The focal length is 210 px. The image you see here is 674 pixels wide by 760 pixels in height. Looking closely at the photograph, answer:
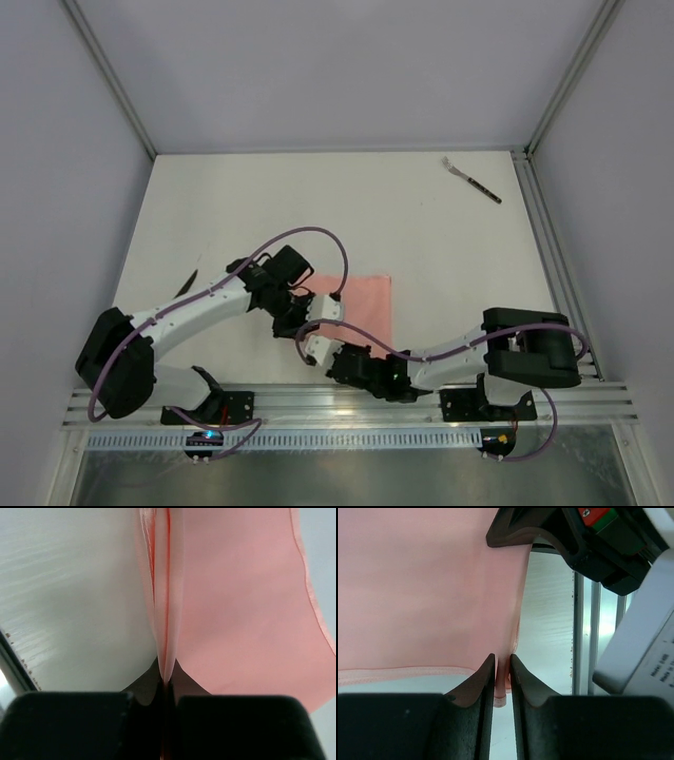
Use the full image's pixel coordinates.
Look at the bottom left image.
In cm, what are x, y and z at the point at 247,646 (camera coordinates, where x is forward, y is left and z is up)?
(18.3, -7.0, -1.2)

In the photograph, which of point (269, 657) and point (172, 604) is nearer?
point (172, 604)

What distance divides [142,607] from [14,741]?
12.1 cm

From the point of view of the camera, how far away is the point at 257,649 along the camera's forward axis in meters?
0.19

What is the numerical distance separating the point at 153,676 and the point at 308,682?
0.20 metres

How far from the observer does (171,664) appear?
12.0cm

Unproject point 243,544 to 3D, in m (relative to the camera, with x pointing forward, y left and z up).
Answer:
(0.179, -0.065, 0.078)

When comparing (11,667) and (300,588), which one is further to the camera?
(300,588)

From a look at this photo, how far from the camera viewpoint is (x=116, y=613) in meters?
0.14

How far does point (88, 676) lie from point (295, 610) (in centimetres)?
20.2

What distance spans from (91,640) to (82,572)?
0.141ft

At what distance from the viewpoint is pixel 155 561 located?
5.84 inches

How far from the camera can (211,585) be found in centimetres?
16.8

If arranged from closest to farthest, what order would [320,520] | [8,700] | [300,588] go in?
[8,700], [300,588], [320,520]

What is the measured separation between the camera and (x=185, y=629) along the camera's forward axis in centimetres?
15.9

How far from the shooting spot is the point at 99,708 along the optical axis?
32 millimetres

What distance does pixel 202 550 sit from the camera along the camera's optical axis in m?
0.16

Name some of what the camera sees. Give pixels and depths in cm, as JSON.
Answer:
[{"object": "napkin", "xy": [241, 603], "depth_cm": 18.0}]
